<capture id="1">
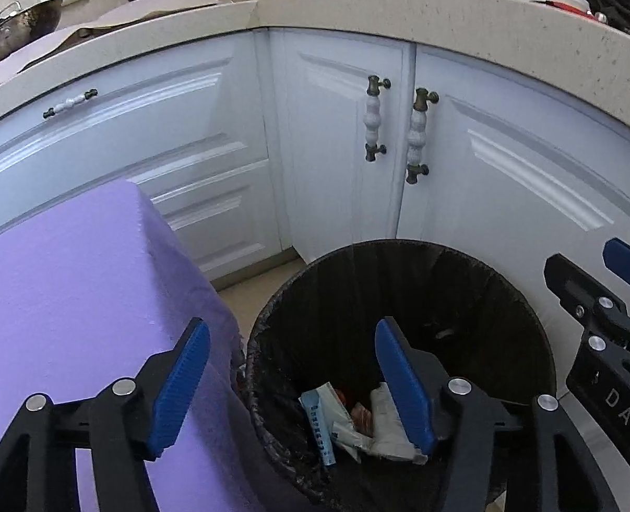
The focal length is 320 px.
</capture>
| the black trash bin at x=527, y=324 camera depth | 0.26 metres |
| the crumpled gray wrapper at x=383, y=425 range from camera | 0.30 metres |
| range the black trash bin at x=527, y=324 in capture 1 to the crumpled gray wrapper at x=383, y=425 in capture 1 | 0.18 metres |
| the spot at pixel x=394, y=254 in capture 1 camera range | 0.33 metres |
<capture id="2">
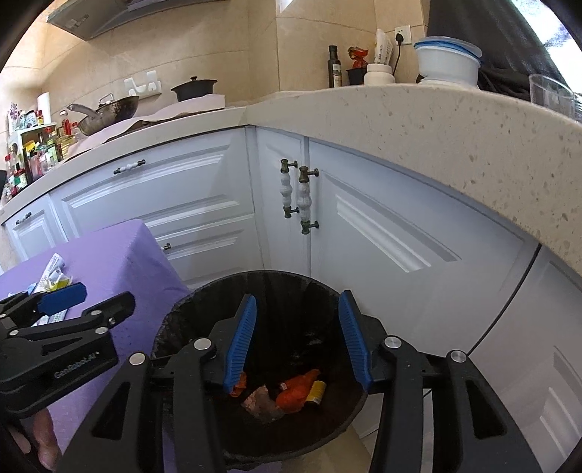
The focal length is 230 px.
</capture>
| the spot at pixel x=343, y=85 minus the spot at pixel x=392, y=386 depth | 0.66 metres |
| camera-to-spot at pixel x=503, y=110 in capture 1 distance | 0.24 metres |
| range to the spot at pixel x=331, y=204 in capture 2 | 0.33 metres |
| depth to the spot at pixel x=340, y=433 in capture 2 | 0.15 metres |
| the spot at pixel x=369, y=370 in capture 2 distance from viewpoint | 0.06 metres |
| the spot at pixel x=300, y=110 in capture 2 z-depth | 0.27 metres |
